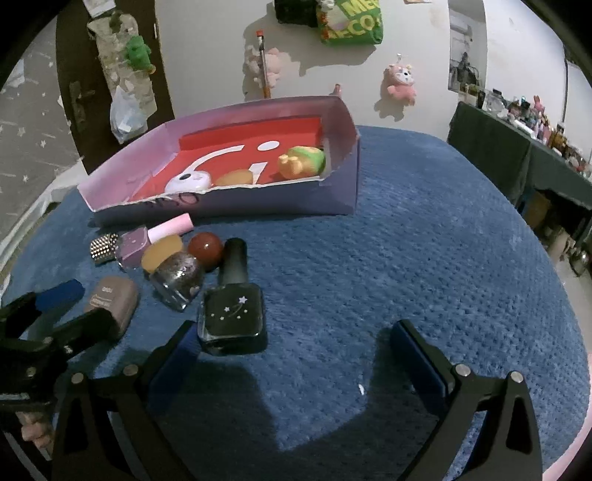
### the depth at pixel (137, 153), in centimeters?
27 centimeters

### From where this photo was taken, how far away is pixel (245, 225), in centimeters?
18 centimeters

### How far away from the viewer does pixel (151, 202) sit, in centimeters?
17 centimeters

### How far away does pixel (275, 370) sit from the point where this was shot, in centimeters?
10 centimeters

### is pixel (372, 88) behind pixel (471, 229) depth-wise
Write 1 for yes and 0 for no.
1

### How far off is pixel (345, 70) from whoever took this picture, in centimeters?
92 centimeters

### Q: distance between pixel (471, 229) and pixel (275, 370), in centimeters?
20 centimeters

